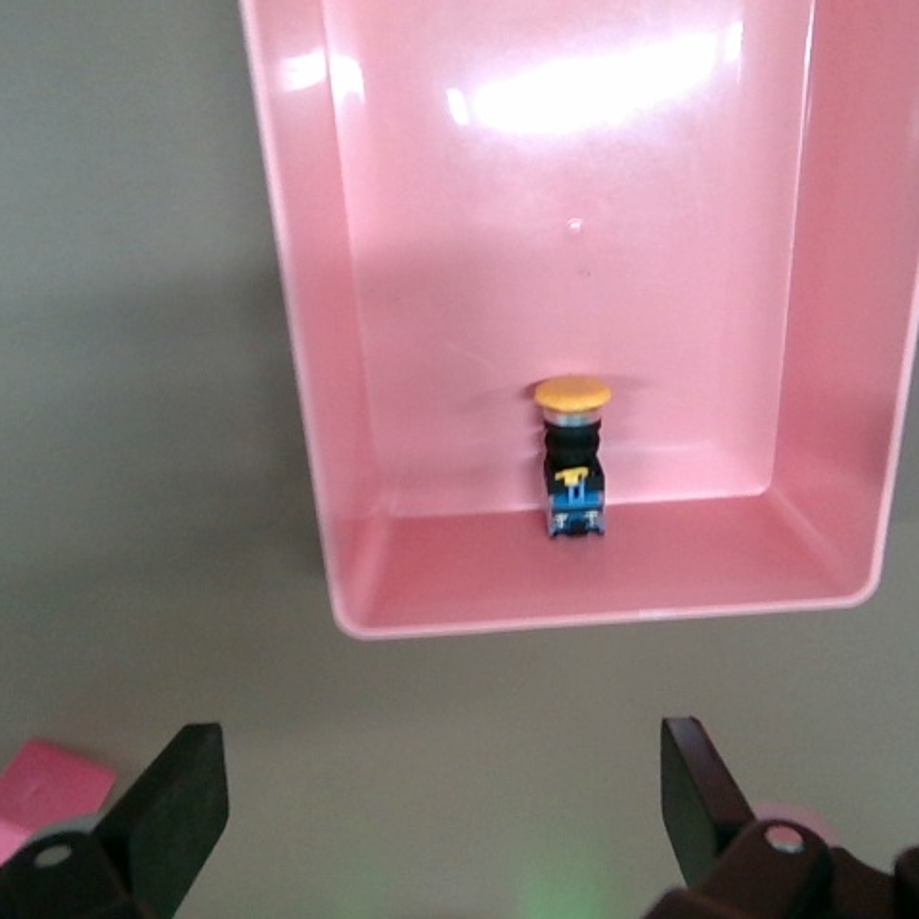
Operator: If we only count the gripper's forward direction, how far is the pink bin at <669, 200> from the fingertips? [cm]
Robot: 21.0 centimeters.
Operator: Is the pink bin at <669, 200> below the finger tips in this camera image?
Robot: No.
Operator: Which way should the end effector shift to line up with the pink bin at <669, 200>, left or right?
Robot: Right.
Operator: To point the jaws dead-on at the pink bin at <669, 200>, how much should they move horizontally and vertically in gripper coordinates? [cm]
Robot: 9.8 centimeters to the right, then 16.2 centimeters up.
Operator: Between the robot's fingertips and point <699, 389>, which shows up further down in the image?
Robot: The robot's fingertips.
